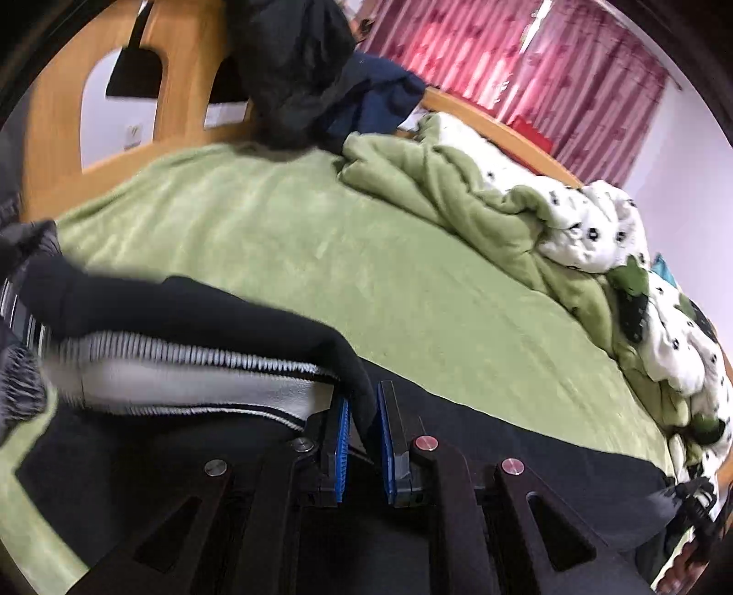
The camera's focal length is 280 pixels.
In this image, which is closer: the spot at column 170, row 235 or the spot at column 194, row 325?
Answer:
spot at column 194, row 325
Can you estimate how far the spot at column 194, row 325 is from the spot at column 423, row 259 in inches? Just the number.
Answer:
13.0
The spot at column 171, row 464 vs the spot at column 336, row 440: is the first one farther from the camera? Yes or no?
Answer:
yes
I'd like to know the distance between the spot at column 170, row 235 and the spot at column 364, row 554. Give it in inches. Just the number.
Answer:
13.0
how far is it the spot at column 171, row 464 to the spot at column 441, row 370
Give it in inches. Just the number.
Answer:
9.1
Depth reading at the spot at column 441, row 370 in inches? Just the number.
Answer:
10.0
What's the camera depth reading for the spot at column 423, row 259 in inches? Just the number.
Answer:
15.1
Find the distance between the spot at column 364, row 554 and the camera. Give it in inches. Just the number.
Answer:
4.7
